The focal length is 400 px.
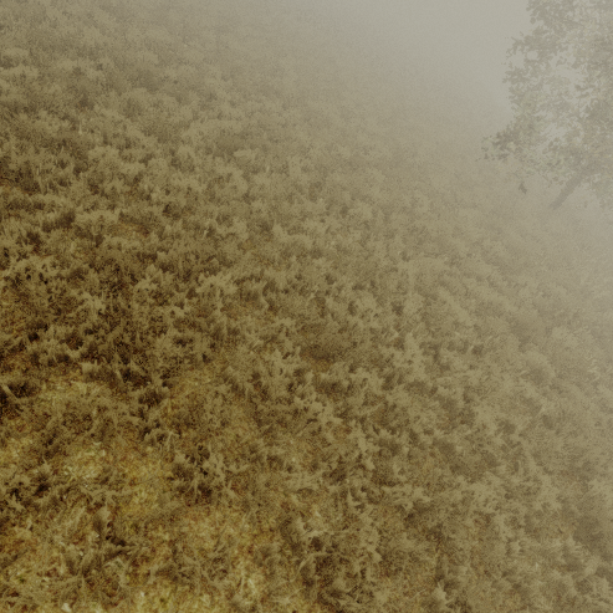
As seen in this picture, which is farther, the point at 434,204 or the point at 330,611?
the point at 434,204

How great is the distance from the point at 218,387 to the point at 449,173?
45.0ft

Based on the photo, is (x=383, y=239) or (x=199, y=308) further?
(x=383, y=239)

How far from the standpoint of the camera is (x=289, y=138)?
10852 mm

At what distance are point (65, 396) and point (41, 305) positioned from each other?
130 centimetres

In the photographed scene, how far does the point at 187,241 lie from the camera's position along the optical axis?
6.11 meters

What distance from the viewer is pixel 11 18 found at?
8.45 meters

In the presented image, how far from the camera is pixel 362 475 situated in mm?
4912

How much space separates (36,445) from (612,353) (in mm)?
11909

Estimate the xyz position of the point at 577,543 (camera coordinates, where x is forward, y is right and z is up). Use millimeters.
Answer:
(5797, 3684, -3213)

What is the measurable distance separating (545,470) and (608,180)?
40.5 ft

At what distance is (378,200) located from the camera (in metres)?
10.4

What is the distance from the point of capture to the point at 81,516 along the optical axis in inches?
147

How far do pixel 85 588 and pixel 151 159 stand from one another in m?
7.12

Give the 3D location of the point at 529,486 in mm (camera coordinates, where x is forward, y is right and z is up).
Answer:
(5882, 3108, -2503)

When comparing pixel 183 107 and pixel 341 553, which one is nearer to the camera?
pixel 341 553

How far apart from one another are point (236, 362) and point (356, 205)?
593 cm

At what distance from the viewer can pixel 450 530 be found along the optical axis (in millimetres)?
5024

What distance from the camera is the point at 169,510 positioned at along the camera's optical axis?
366cm

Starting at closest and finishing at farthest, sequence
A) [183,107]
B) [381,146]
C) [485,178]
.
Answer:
[183,107], [381,146], [485,178]

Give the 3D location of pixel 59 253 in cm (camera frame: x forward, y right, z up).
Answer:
(549, -353, 78)

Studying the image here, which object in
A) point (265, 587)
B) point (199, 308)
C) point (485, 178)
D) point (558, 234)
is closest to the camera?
point (265, 587)

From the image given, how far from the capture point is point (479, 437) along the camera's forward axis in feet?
20.5
